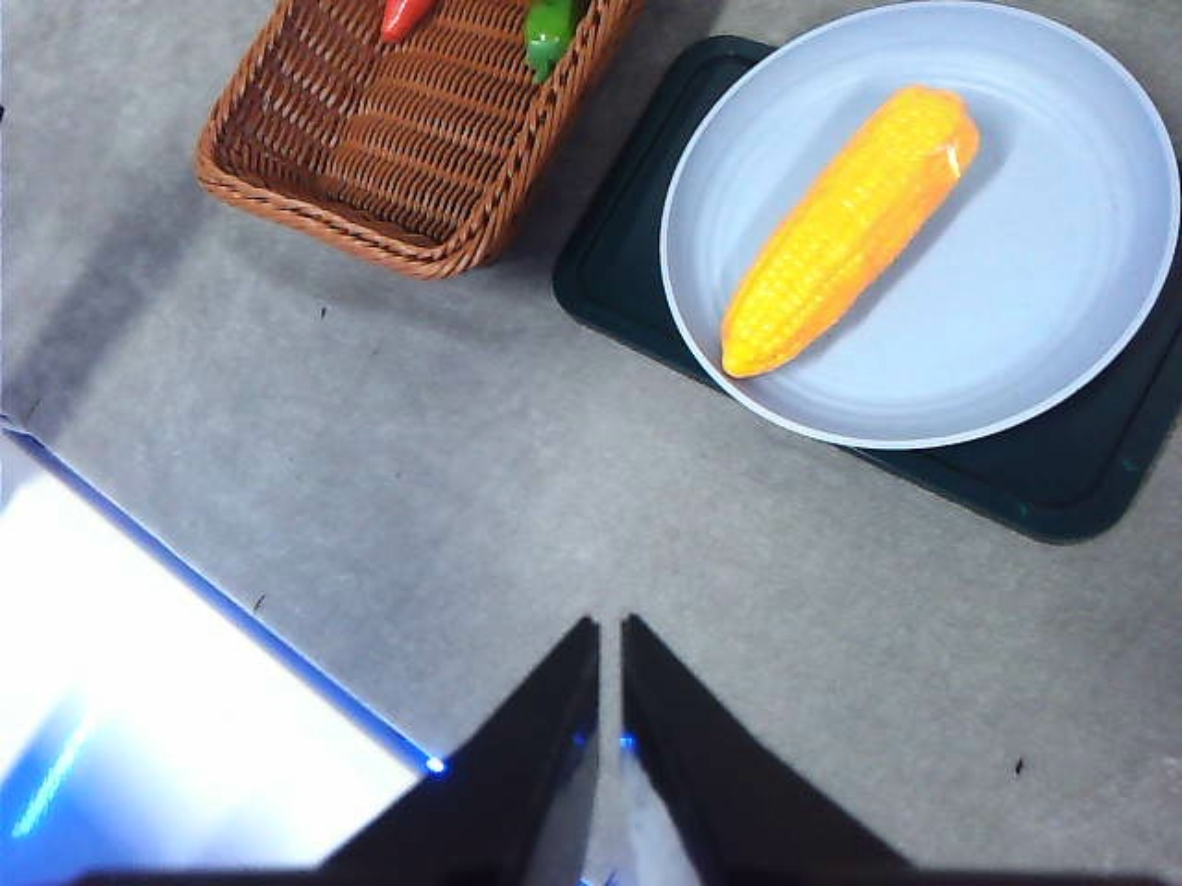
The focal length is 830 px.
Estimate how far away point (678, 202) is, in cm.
37.9
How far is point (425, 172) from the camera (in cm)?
45.1
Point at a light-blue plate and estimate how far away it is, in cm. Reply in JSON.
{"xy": [1092, 314], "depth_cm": 32.2}
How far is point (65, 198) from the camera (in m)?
0.560
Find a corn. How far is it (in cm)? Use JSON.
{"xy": [844, 229], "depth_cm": 32.7}
